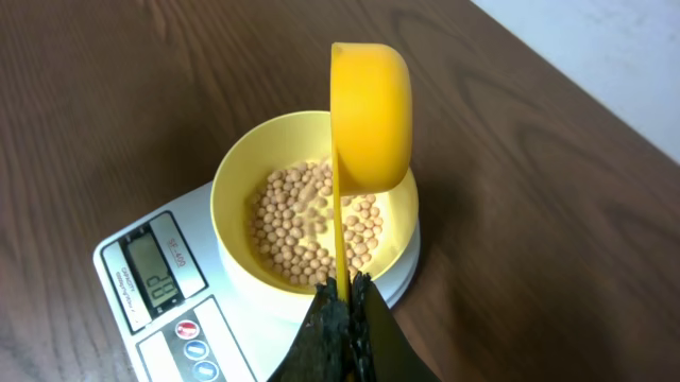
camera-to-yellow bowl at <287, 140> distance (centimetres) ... 23.5
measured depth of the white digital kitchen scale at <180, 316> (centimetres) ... 22.4
